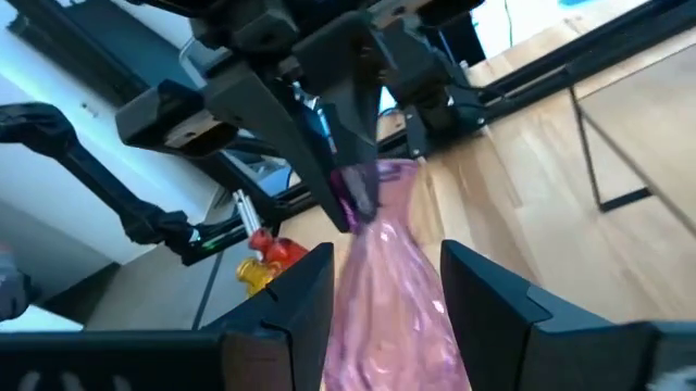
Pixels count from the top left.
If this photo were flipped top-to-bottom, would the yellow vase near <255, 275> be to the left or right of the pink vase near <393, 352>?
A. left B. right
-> A. left
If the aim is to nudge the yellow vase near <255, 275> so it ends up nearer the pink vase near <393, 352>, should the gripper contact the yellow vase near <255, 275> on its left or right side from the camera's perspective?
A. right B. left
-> B. left
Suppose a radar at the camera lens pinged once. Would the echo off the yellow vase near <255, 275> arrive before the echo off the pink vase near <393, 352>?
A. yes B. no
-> B. no
